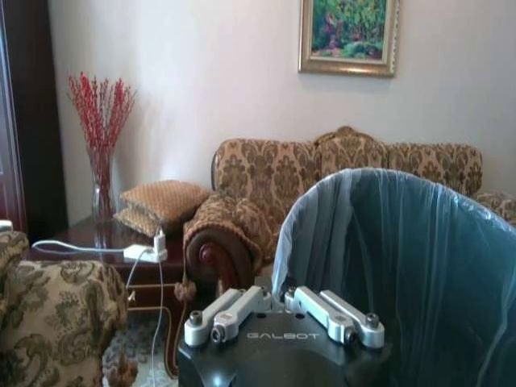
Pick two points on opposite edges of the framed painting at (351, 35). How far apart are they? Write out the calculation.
Physical span ≈ 78.8 cm
Edge pixels: (300, 33), (396, 38)
Span in the image = √((396 - 300)² + (38 - 33)²) = 96 px
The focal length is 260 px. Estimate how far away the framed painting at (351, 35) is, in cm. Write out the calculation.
Distance = focal length × physical span / span in the image = 260 × 78.8 / 96 = 213.4 cm
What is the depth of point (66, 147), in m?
1.933
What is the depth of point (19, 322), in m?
0.639
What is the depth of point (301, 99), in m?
2.098
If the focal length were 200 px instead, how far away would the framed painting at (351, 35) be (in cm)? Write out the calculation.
Distance = focal length × physical span / span in the image = 200 × 78.8 / 96 = 164.2 cm
